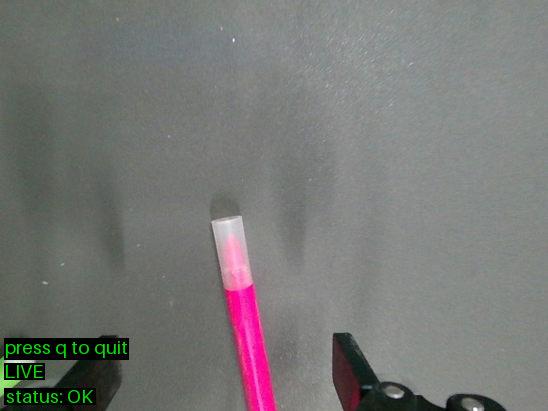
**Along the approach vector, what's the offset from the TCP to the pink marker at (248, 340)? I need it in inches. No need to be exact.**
1 inch.

